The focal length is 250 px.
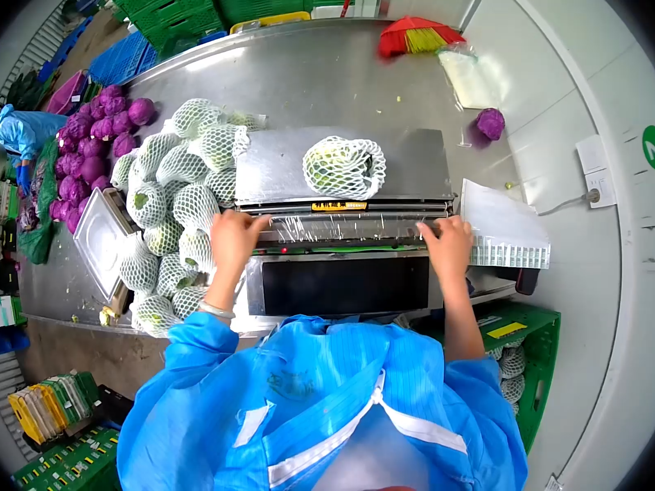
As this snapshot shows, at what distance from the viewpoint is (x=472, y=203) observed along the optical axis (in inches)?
26.06

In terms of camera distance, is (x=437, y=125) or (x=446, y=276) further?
(x=437, y=125)

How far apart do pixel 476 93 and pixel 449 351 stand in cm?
86.8

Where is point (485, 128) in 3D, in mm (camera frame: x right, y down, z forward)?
(523, -383, 641)

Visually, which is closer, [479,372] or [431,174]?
[479,372]

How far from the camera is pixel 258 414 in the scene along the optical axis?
0.17 meters

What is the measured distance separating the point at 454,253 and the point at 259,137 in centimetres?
47.8

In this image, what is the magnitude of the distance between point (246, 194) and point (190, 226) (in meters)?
0.18

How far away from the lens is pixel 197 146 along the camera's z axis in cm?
52.6

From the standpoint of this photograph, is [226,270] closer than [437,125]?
Yes

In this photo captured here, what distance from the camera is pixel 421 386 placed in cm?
18.2

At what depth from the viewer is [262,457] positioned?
116 millimetres

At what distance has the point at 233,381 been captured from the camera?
0.23 meters

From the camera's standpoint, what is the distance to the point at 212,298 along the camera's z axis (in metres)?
0.39

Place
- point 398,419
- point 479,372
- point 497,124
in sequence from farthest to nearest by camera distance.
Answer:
point 497,124 → point 479,372 → point 398,419

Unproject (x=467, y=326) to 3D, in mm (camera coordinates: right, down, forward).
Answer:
(245, 140, 373)

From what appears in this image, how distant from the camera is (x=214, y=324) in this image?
0.37 metres

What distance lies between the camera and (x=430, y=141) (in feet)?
1.71

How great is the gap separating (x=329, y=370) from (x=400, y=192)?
0.41 meters

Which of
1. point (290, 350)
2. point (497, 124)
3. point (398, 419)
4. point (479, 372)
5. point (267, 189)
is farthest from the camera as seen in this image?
point (497, 124)

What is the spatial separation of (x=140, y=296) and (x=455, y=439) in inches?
30.65

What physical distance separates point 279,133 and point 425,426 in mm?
578

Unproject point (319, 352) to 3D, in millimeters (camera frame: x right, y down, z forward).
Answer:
(-8, 106, 233)
